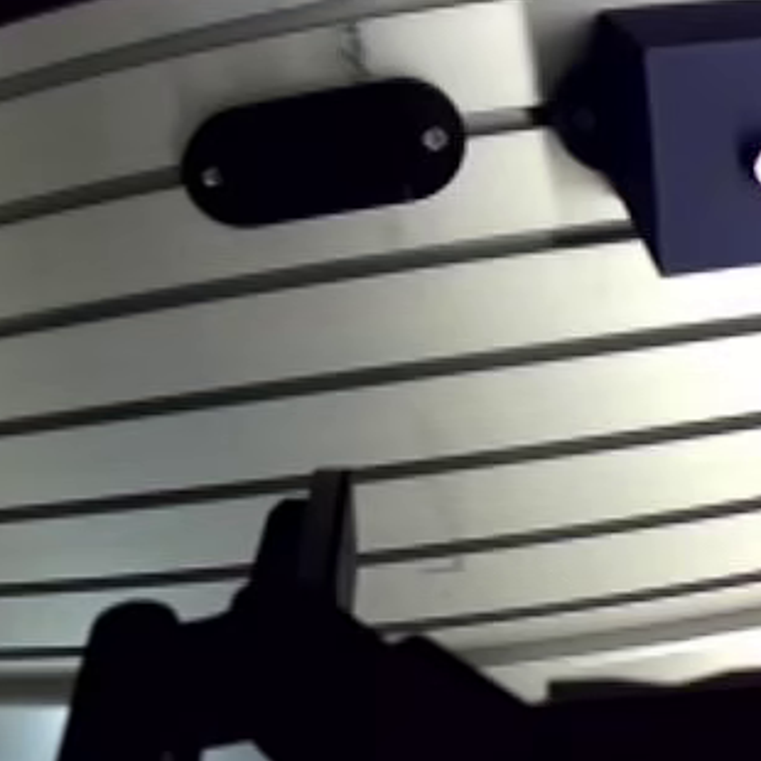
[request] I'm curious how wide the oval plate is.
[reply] A gripper closing on the oval plate needs an opening of about 45 millimetres.
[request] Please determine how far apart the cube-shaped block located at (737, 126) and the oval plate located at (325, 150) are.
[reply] From the cube-shaped block to the oval plate it is 144 millimetres.
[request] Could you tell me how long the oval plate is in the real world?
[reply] Lengthwise, the oval plate comes in at around 105 millimetres.
